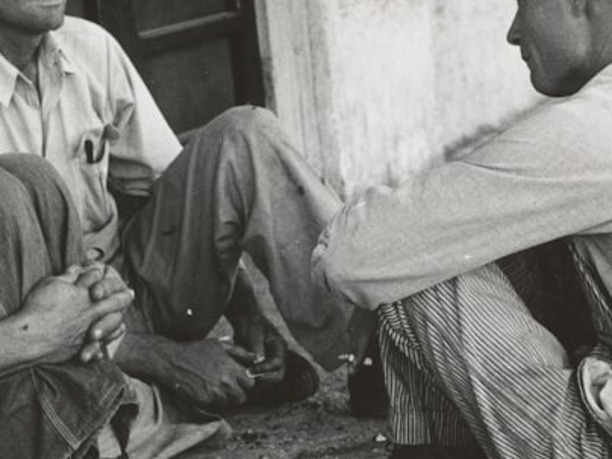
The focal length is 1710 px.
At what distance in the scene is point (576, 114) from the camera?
274 cm

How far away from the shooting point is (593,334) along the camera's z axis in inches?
120

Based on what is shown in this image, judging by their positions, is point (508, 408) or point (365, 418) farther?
point (365, 418)

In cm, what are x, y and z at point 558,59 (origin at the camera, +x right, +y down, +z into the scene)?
(44, -30, 298)

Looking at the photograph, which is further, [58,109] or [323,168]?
[323,168]

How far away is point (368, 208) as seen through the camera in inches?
113

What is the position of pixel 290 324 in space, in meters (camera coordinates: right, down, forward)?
(-0.03, 0.21, 3.72)

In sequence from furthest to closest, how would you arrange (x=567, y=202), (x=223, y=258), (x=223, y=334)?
(x=223, y=334) → (x=223, y=258) → (x=567, y=202)

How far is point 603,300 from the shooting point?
2.88 m

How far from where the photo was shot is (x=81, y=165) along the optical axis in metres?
3.95

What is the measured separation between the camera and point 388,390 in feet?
10.1

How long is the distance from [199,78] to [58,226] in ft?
8.25

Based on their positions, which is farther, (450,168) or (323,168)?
(323,168)

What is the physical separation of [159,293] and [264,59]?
1966mm

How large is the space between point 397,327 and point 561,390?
303 millimetres

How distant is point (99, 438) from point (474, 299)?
728mm

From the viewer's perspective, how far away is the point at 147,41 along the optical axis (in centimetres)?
514

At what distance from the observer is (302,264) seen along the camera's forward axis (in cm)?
368

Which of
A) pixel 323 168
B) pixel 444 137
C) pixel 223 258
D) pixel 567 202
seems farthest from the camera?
pixel 444 137

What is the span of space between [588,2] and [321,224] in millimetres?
966

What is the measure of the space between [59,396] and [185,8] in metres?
2.69

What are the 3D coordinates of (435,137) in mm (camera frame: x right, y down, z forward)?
(492, -351, 6489)

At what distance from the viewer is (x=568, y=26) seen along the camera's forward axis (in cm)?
296
